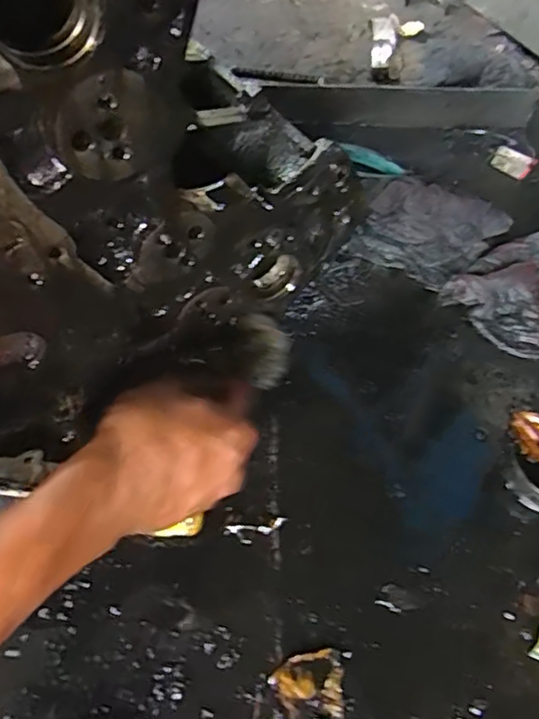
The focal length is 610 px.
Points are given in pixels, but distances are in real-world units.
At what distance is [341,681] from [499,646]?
110 mm

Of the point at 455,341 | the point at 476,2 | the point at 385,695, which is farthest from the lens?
the point at 476,2

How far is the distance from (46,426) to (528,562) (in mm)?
357

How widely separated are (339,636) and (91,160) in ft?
1.105

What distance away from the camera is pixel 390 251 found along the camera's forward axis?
61.8 cm

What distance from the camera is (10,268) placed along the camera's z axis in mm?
306

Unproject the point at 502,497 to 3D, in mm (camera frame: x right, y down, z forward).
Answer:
(184, 109, 478)

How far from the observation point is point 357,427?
0.510 meters

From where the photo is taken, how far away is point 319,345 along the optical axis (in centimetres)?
55.4

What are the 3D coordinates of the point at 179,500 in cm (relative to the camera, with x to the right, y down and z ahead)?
(-4.6, 7.2, 31.6)

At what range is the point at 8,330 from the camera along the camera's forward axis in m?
0.338

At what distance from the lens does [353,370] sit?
1.780ft

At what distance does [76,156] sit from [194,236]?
9.3cm

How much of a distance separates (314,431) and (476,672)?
20.3 centimetres

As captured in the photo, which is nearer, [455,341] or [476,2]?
[455,341]

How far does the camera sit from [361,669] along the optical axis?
40.4 cm

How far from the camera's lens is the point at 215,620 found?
42.1 cm

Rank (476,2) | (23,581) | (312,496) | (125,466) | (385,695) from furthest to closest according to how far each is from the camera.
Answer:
(476,2)
(312,496)
(385,695)
(125,466)
(23,581)

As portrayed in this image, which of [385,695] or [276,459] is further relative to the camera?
[276,459]

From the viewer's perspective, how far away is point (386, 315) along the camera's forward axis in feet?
1.917

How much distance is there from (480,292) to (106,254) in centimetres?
37.3

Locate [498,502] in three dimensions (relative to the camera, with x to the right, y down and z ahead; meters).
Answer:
(0.180, 0.112, 0.475)

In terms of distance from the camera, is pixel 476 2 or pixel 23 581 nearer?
pixel 23 581
